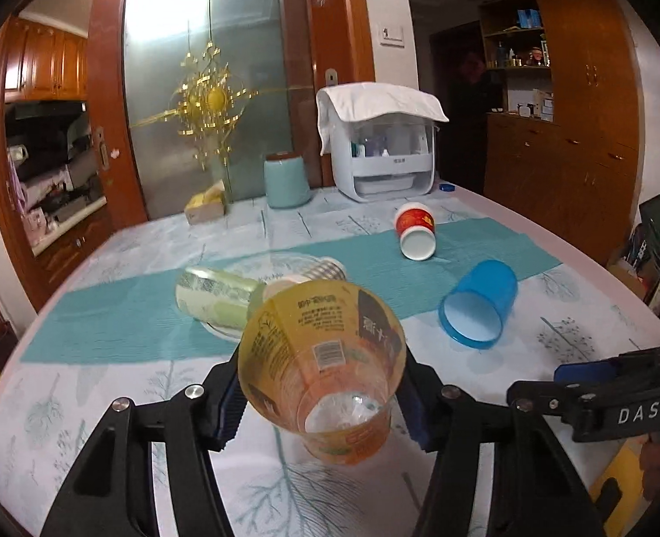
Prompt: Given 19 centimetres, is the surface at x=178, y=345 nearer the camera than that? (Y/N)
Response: N

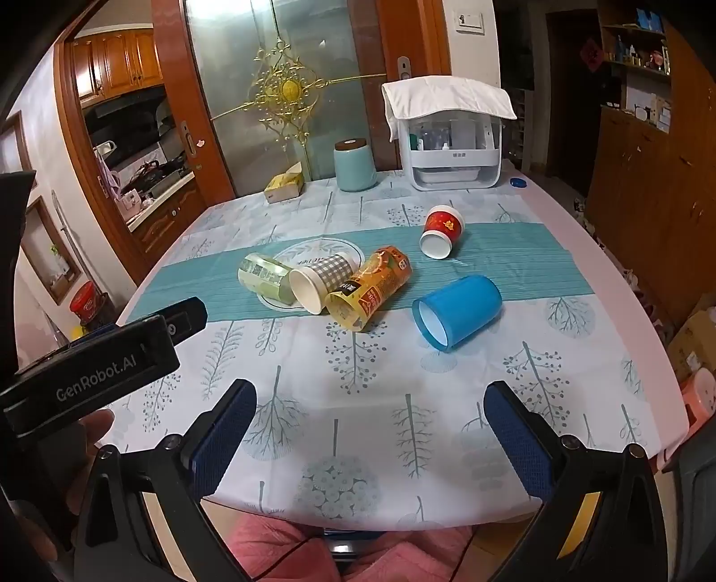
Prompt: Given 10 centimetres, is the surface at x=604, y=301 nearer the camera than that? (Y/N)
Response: N

